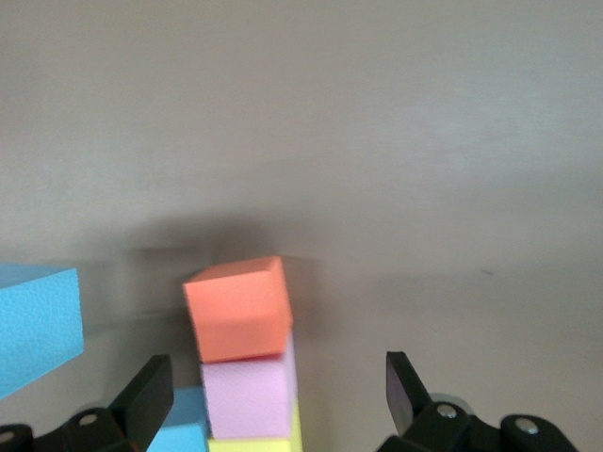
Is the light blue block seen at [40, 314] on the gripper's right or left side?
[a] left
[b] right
[a] left
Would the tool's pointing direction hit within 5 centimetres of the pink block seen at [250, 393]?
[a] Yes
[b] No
[b] No
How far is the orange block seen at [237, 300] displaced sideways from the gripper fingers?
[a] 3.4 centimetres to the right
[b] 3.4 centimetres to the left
[b] 3.4 centimetres to the left
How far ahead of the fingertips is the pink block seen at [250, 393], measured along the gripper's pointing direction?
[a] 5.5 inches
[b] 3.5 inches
[b] 3.5 inches
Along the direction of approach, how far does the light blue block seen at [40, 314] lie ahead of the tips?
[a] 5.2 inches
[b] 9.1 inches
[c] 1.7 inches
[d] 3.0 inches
[d] 3.0 inches
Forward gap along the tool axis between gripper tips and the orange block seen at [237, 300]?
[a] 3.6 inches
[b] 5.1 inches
[a] 3.6 inches
